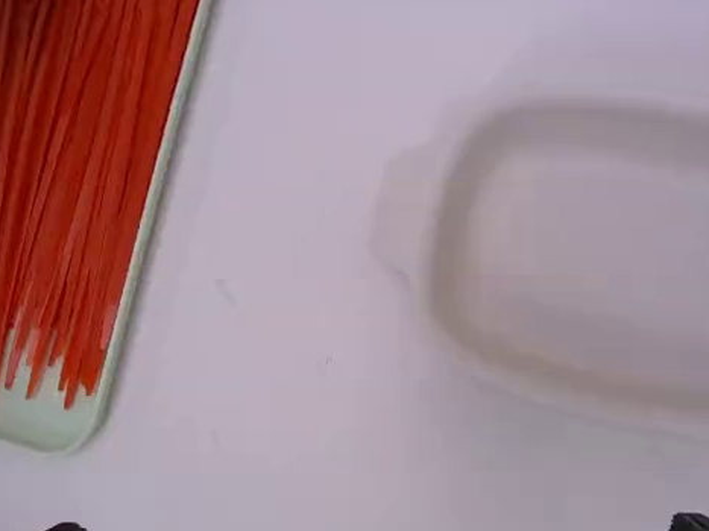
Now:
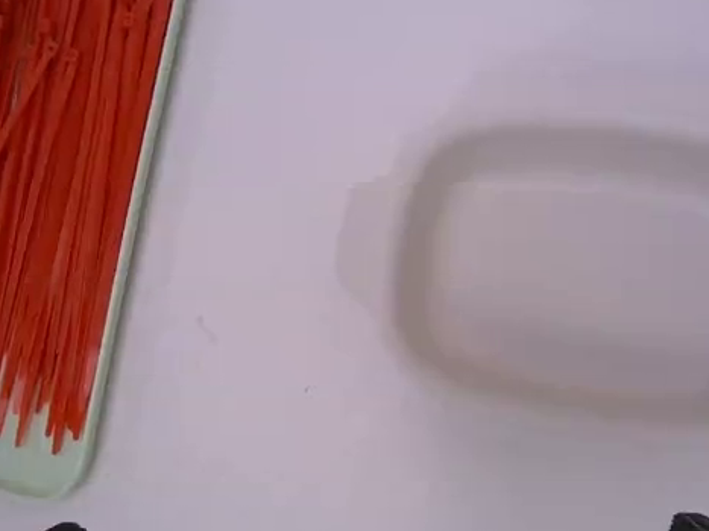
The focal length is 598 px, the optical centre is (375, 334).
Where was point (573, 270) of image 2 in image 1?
[607, 259]
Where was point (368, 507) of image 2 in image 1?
[381, 483]
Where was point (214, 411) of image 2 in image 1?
[232, 377]
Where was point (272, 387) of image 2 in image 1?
[292, 356]
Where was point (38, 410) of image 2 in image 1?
[51, 363]
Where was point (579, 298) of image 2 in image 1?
[611, 287]
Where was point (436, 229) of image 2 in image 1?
[471, 207]
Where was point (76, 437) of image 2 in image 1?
[90, 393]
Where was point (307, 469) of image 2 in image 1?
[322, 441]
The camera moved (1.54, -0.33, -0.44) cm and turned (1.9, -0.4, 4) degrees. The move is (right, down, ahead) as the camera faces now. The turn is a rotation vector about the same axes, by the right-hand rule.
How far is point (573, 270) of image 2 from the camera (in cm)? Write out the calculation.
Match in image 1: (607, 259)
Lens distortion: small
With the camera's turn undone = (607, 259) rotated by (-1.9, 0.4, -4) degrees = (606, 263)
Shift in x = 606 - 573 = 33 px
Pixels from centre = 606 - 375 = 231 px
Depth = (focal length * move right - pixels from centre * move ahead) / shift = (598 * 1.54 - 231 * (-0.44)) / 33 = (920.92 - (-101.64)) / 33 = 1022.56 / 33 = 31.0 cm
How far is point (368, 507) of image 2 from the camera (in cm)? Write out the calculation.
Match in image 1: (381, 483)
Lens distortion: small
With the camera's turn undone = (381, 483) rotated by (-1.9, 0.4, -4) degrees = (396, 503)
Shift in x = 396 - 368 = 28 px
Pixels from centre = 396 - 375 = 21 px
Depth = (focal length * move right - pixels from centre * move ahead) / shift = (598 * 1.54 - 21 * (-0.44)) / 28 = (920.92 - (-9.24)) / 28 = 930.16 / 28 = 33.2 cm
